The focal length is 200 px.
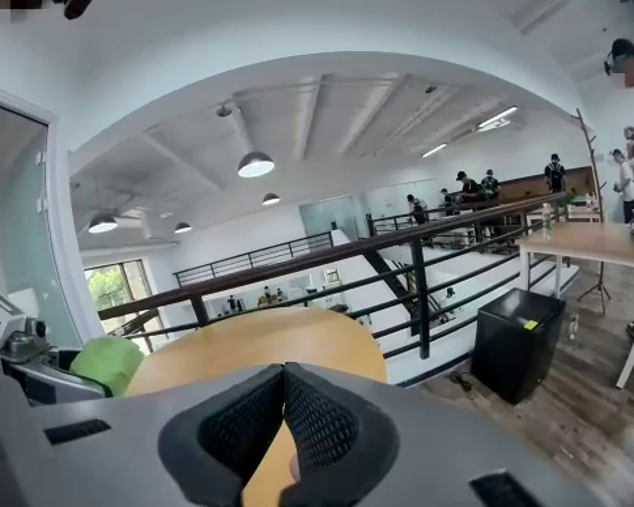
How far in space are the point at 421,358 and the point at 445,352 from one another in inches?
7.30

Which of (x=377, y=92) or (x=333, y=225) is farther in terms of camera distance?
(x=333, y=225)

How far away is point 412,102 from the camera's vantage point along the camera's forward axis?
3884 mm

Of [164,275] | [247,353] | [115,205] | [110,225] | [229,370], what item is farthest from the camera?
[164,275]

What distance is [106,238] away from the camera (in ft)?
10.652

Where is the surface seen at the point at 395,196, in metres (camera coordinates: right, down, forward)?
(3.046, -2.186, 7.377)

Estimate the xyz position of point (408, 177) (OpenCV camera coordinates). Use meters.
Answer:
(3.560, -2.929, 7.176)

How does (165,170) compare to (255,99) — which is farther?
(165,170)

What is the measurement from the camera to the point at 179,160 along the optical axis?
3.228 m

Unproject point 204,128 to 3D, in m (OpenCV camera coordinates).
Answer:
(-2.042, -2.414, 3.012)

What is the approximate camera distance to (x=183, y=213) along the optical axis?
5.795 m

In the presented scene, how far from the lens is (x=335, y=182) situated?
22.239 ft

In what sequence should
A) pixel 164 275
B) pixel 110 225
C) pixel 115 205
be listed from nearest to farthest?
pixel 110 225 < pixel 115 205 < pixel 164 275

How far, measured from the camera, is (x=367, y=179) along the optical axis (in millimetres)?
6973

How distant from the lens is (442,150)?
6.360 m

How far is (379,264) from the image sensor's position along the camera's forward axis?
20.807 ft

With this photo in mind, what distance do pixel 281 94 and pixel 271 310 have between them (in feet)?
12.711

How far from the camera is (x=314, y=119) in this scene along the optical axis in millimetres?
4272

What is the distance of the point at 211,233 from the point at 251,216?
5.098ft

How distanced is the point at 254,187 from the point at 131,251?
4.314 metres

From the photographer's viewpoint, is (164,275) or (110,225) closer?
(110,225)

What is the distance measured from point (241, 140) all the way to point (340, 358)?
4.657m

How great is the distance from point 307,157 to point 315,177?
2.358 ft
